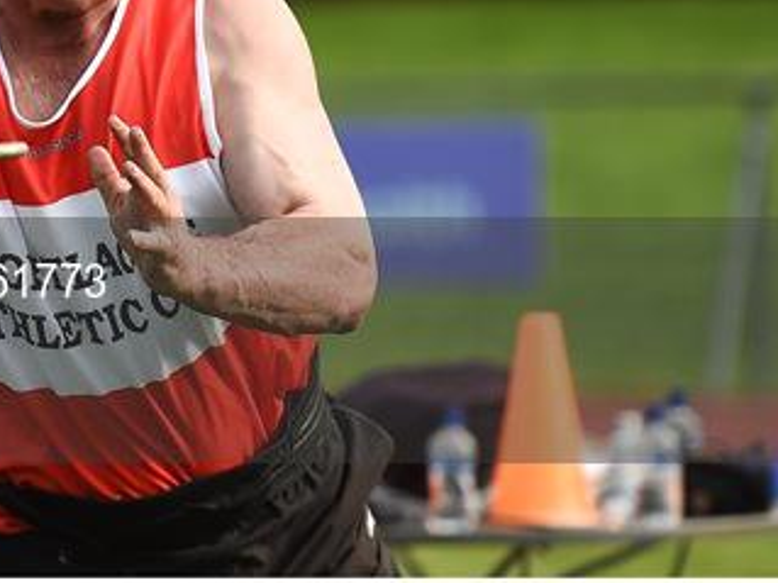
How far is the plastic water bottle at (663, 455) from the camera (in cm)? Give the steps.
Edges: (660, 402), (660, 524)
True size ≈ 28.5 cm
Size in pixels = 524 - 402 = 122 px
Focal length ≈ 5760 px
Distance = focal length × true size / size in pixels = 5760 × 28.5 / 122 = 1345.6 cm
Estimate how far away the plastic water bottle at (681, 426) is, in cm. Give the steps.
Edges: (672, 389), (697, 453)
True size ≈ 17.6 cm
Size in pixels = √((697 - 672)² + (453 - 389)²) = 69 px
Distance = focal length × true size / size in pixels = 5760 × 17.6 / 69 = 1469.2 cm
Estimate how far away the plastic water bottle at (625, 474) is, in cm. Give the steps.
Edges: (635, 408), (614, 526)
True size ≈ 28.3 cm
Size in pixels = √((635 - 614)² + (526 - 408)²) = 120 px
Distance = focal length × true size / size in pixels = 5760 × 28.3 / 120 = 1358.4 cm
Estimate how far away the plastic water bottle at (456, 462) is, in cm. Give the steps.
Edges: (453, 406), (453, 533)
True size ≈ 29.8 cm
Size in pixels = 533 - 406 = 127 px
Distance = focal length × true size / size in pixels = 5760 × 29.8 / 127 = 1351.6 cm
